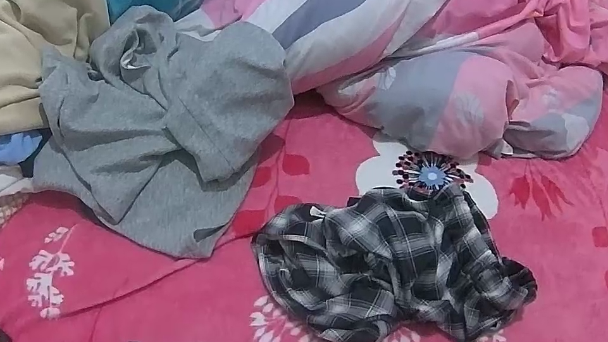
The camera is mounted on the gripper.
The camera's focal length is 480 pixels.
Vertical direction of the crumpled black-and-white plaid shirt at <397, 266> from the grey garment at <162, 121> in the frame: down
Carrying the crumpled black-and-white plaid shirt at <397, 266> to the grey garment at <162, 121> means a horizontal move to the left in the frame.
